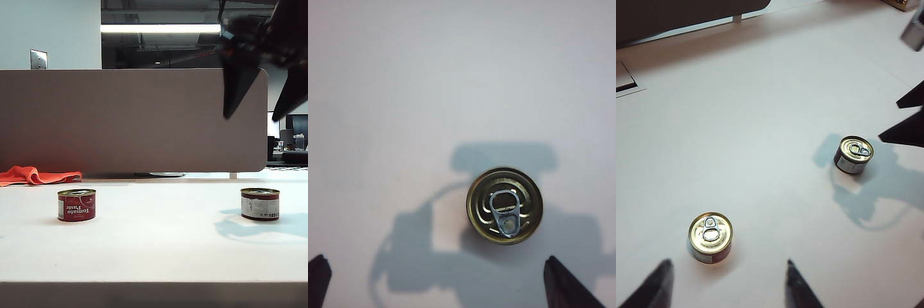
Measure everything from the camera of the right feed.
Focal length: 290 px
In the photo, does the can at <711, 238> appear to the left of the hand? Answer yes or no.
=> yes
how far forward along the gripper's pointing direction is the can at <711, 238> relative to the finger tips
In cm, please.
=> Approximately 19.6 centimetres.
